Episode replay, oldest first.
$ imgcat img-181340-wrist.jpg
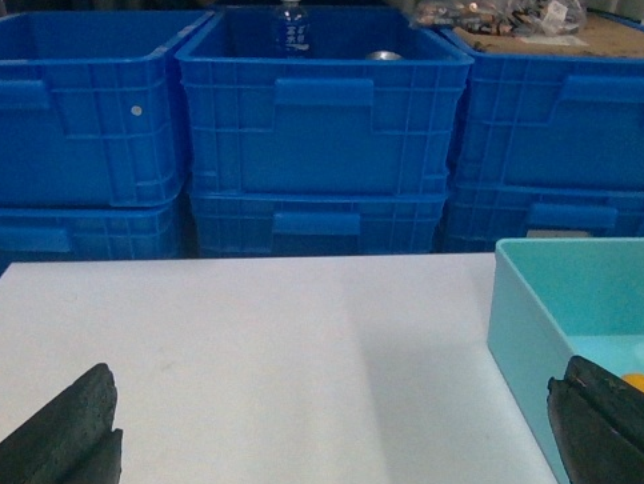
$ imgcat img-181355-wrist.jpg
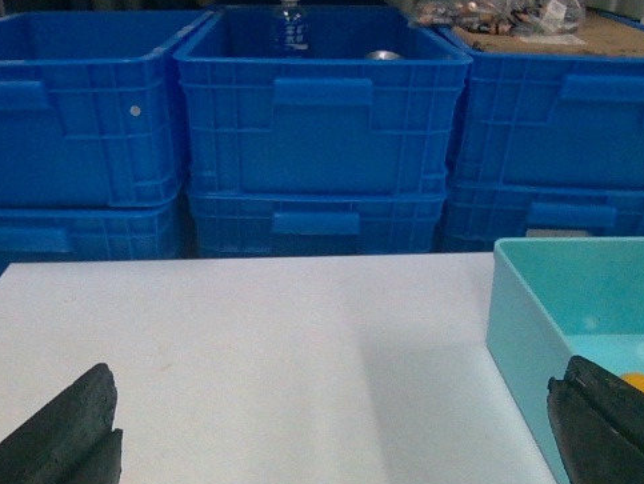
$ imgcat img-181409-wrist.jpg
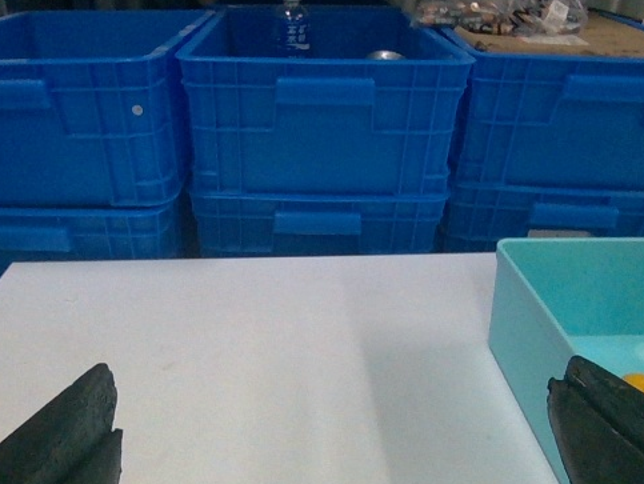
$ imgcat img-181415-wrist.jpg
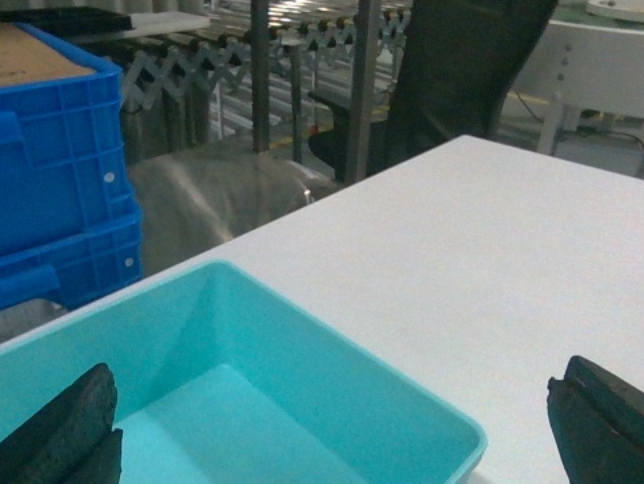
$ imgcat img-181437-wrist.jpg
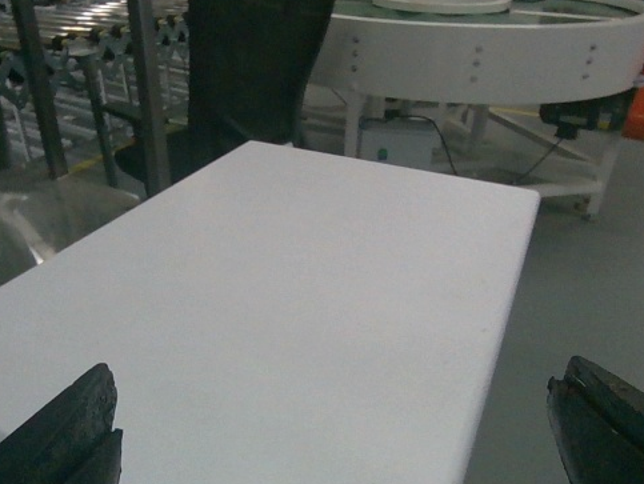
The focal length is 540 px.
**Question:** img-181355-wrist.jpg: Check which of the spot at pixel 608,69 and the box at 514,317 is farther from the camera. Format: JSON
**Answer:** {"answer": "spot at pixel 608,69"}

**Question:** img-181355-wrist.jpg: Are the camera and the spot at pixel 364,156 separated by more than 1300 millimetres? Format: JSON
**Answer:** {"answer": false}

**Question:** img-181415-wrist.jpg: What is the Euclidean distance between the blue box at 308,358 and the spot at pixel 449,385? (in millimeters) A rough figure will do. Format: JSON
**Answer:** {"answer_mm": 144}

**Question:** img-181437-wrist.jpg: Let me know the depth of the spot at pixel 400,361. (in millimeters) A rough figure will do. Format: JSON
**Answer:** {"answer_mm": 473}

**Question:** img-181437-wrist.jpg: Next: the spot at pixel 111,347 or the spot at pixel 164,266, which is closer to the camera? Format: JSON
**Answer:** {"answer": "spot at pixel 111,347"}

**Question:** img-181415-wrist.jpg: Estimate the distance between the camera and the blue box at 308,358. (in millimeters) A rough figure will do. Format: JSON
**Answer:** {"answer_mm": 360}

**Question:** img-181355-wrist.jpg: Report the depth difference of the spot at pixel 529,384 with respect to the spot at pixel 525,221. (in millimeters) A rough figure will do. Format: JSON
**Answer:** {"answer_mm": -299}

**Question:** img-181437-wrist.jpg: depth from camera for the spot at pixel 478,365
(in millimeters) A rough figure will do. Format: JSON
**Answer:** {"answer_mm": 471}

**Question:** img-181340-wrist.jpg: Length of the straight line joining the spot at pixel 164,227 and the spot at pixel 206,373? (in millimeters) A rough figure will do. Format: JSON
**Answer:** {"answer_mm": 218}

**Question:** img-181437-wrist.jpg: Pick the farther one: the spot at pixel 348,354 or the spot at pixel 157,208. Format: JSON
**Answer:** {"answer": "spot at pixel 157,208"}

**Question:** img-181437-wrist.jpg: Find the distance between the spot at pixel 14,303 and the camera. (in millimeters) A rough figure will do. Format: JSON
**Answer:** {"answer_mm": 524}

